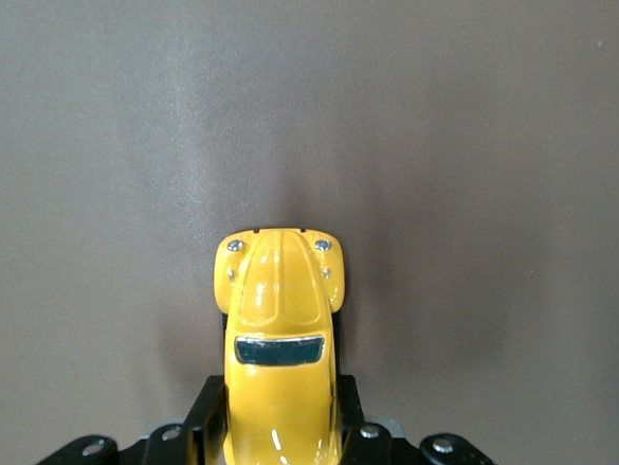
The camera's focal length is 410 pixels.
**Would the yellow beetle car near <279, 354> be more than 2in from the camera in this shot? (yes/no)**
Yes.

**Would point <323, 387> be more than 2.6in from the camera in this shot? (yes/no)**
Yes.

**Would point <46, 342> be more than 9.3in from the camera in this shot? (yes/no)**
No.

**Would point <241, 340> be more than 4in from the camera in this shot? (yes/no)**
Yes.

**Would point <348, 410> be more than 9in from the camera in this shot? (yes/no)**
No.

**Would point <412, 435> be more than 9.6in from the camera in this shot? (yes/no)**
No.

